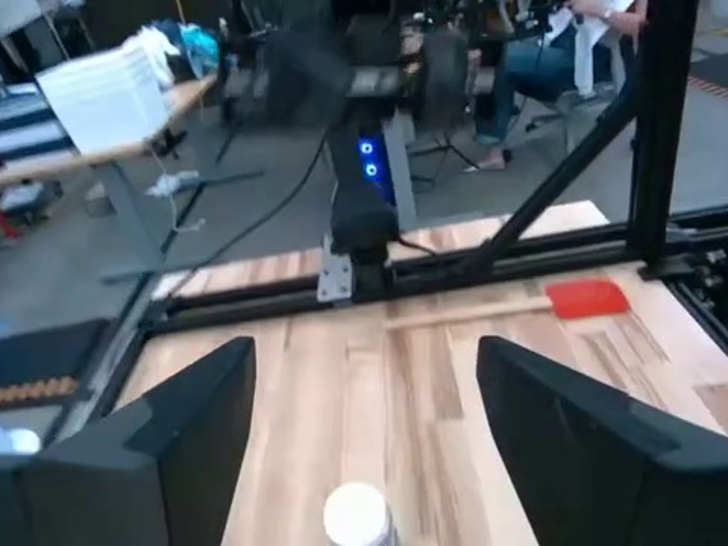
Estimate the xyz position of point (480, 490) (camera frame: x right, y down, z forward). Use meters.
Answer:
(0.106, 0.200, 0.457)

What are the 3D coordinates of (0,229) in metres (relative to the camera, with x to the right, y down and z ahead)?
(-2.729, -0.325, 3.472)

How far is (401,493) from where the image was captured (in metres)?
0.468

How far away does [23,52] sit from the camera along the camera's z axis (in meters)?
3.281

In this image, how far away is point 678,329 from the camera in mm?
571

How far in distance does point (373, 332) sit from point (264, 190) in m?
2.759

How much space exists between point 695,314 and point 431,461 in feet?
1.168

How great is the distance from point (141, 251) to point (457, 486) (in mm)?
2653

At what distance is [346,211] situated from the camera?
0.651 m

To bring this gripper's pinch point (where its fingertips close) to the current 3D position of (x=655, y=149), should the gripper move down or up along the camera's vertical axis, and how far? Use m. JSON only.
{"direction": "up", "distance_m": 0.164}

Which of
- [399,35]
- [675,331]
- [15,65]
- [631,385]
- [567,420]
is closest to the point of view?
[567,420]

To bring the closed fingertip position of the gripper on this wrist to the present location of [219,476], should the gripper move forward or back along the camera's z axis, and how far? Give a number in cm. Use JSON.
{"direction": "back", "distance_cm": 3.0}

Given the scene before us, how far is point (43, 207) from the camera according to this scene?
3.706 metres

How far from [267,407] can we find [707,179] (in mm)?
2525

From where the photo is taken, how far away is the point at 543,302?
64.8cm

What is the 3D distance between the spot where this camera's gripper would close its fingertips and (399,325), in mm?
562

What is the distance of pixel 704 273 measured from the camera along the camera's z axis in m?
0.713

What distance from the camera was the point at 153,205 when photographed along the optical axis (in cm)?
339.8

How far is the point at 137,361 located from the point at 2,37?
148.81 inches

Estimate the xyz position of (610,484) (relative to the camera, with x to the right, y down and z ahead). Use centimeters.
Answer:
(3.3, 2.8, 6.7)

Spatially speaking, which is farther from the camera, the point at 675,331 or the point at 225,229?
the point at 225,229

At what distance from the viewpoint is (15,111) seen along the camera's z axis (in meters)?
1.936

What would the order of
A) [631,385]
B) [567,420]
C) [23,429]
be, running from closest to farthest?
1. [567,420]
2. [631,385]
3. [23,429]

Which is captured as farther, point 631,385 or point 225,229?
point 225,229

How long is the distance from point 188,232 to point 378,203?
2.564 m

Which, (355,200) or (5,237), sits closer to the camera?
(355,200)

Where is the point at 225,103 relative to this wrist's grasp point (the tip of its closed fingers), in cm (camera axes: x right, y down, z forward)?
(-8.9, -12.5, 19.1)
